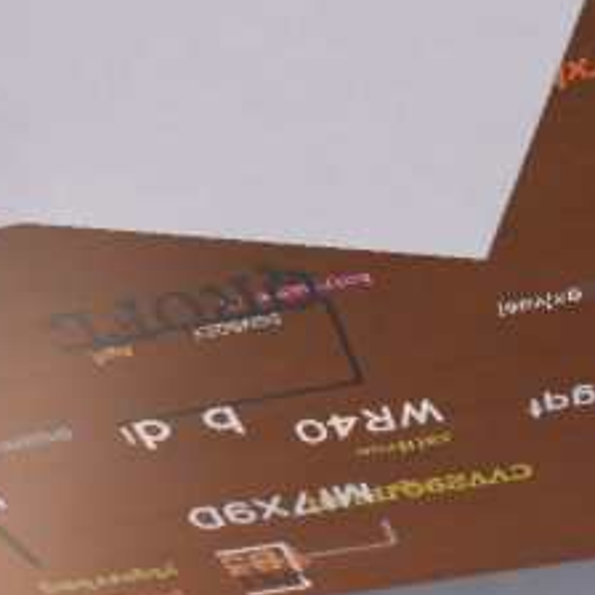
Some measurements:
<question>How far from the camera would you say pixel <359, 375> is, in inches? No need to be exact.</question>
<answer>15 in</answer>
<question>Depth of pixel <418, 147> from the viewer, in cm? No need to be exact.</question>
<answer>19 cm</answer>
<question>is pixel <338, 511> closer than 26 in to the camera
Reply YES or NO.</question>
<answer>YES</answer>
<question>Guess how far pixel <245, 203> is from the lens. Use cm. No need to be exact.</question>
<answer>21 cm</answer>
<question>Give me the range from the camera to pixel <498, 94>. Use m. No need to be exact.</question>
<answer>0.18 m</answer>
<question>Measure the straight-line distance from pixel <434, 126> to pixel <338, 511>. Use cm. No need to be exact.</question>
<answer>31 cm</answer>
